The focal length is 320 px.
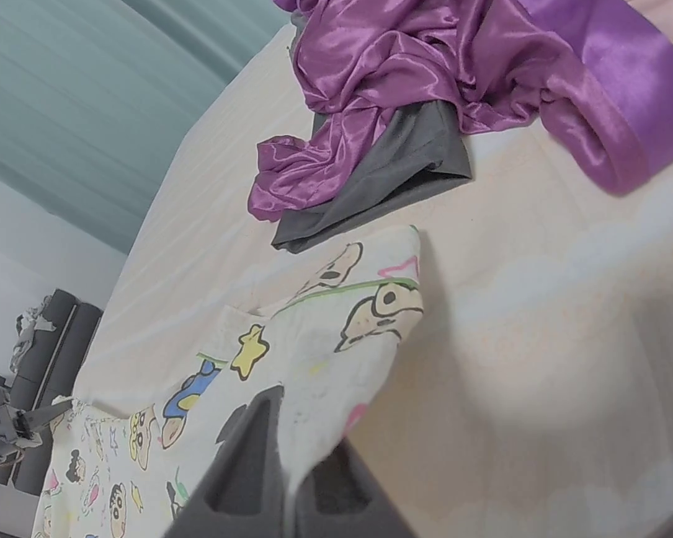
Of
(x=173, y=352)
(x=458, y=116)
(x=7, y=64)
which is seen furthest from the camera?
(x=7, y=64)

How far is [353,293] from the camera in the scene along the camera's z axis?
0.122 meters

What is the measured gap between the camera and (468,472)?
0.311ft

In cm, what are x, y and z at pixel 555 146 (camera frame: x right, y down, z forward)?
(9.5, -4.8, 12.0)

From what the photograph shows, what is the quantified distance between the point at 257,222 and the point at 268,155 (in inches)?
2.33

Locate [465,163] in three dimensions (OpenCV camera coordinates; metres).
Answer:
(0.060, -0.046, 0.138)

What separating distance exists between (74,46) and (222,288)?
156.1 centimetres

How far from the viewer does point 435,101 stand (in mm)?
141

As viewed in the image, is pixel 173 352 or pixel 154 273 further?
pixel 154 273

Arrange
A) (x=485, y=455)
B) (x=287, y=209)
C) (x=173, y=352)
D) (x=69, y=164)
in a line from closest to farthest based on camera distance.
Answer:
(x=485, y=455) < (x=287, y=209) < (x=173, y=352) < (x=69, y=164)

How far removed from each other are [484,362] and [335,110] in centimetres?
16.9

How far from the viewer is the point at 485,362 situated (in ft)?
0.357

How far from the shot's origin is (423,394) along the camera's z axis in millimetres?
119

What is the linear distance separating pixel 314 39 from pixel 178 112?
56.34 inches

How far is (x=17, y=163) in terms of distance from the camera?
4.141 ft

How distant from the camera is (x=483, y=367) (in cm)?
10.9

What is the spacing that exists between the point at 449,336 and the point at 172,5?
144.3 centimetres

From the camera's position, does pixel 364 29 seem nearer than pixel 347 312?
No

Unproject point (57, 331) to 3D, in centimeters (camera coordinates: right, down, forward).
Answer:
(-157.3, 41.8, 141.9)

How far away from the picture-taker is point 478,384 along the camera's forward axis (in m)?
0.107

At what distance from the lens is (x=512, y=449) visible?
0.296 feet

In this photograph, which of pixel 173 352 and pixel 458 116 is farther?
pixel 173 352

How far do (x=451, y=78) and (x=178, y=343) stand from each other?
0.290m
